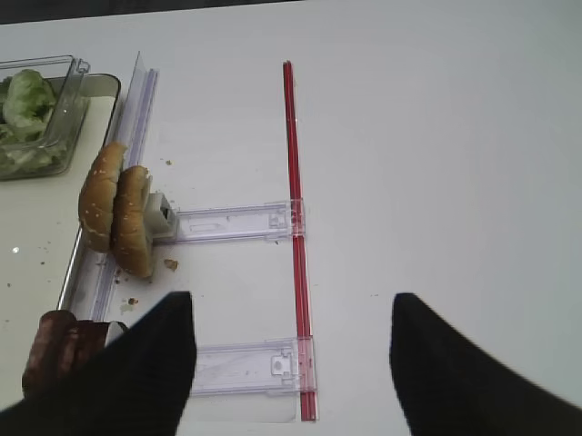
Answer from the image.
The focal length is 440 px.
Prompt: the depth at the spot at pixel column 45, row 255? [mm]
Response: It's roughly 396 millimetres from the lens.

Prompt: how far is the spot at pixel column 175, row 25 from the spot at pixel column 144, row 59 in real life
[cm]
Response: 7.8 centimetres or so.

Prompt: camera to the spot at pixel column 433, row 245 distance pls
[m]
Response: 0.380 metres from the camera.

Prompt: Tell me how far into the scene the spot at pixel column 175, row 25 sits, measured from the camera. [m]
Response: Looks like 0.605 metres.

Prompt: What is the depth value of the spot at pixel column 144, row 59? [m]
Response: That's 0.562 metres.

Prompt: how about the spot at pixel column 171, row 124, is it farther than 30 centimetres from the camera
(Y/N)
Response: Y.

